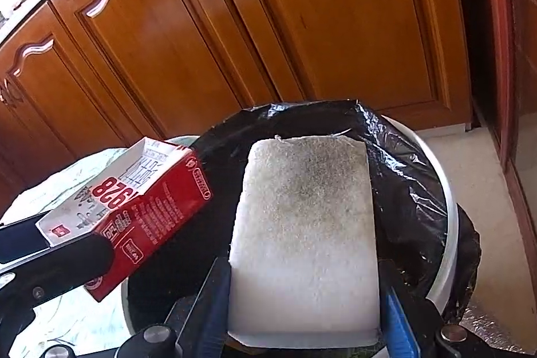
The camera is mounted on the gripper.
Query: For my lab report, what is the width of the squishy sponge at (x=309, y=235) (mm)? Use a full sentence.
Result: The real-world width of the squishy sponge at (x=309, y=235) is close to 48 mm.
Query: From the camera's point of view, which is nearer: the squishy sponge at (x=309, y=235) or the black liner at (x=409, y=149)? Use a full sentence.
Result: Between the squishy sponge at (x=309, y=235) and the black liner at (x=409, y=149), the lens is nearest to the squishy sponge.
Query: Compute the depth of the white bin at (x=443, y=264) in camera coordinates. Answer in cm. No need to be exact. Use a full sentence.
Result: The estimated depth of the white bin at (x=443, y=264) from the camera is 14 cm.
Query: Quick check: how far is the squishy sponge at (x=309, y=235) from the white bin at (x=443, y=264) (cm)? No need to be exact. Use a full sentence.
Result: The straight-line distance between the squishy sponge at (x=309, y=235) and the white bin at (x=443, y=264) is 6 cm.
